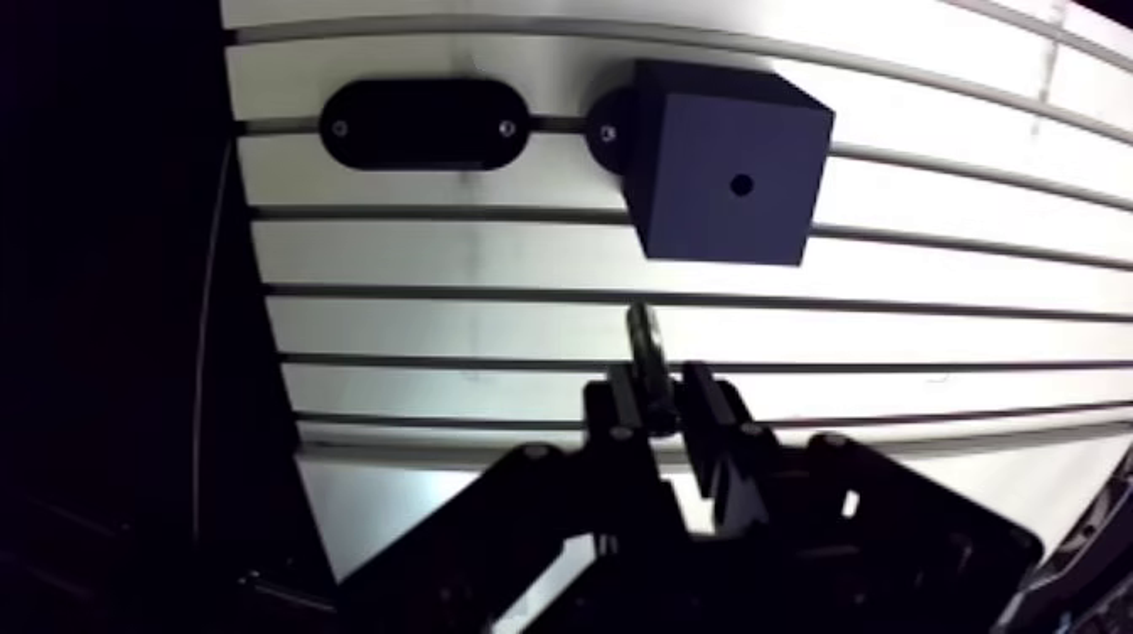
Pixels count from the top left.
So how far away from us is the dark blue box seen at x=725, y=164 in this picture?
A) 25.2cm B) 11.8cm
A
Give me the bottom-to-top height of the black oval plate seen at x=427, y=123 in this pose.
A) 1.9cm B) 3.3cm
A
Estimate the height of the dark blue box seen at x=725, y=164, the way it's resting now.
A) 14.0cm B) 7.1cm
B
